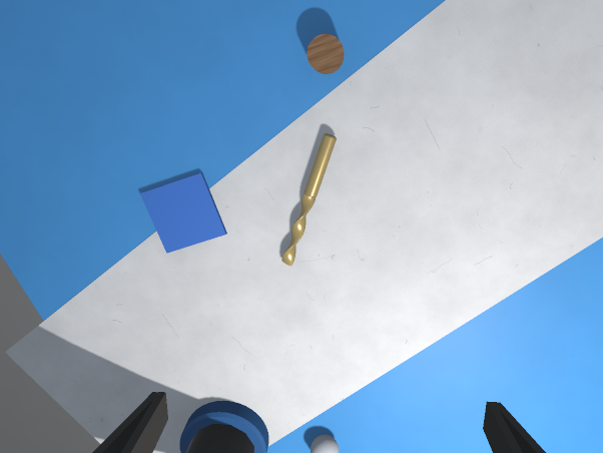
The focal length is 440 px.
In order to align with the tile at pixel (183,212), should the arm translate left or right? left
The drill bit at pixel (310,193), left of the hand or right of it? left
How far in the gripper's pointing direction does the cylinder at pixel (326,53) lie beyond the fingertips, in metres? 0.279 metres
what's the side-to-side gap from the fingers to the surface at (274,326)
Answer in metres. 0.053 metres to the left
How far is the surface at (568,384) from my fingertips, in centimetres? 43.2 centimetres
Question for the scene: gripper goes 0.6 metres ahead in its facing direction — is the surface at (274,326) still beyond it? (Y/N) N
